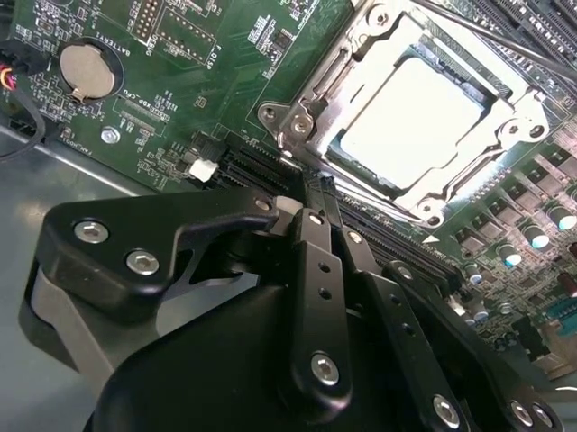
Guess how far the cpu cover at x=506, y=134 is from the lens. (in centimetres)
13.9
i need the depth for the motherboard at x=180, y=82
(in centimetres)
13.9
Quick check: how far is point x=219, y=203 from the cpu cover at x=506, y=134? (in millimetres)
115
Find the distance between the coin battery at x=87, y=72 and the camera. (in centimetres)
13.2
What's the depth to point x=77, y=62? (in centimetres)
13.0
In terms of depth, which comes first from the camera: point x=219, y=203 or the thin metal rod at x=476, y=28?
point x=219, y=203
